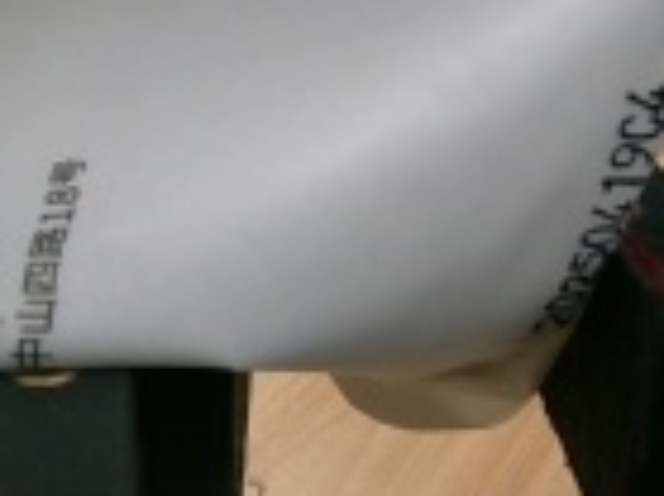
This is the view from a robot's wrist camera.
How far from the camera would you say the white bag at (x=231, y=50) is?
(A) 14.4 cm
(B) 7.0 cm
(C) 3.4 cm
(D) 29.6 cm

(B)

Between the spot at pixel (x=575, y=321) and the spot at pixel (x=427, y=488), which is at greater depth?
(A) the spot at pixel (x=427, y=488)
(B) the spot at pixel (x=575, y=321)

(A)

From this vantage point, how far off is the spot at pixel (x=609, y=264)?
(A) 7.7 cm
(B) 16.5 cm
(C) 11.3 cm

(A)

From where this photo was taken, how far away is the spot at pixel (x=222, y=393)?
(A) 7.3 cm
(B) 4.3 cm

(A)

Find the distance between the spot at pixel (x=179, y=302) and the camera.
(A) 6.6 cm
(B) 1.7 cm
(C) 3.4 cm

(A)

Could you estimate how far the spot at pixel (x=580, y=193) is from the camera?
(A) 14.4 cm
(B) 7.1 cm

(B)

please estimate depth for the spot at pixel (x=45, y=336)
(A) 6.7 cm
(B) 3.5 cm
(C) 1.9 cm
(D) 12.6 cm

(A)

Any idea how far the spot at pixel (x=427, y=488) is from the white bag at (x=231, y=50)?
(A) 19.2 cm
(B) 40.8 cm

(A)

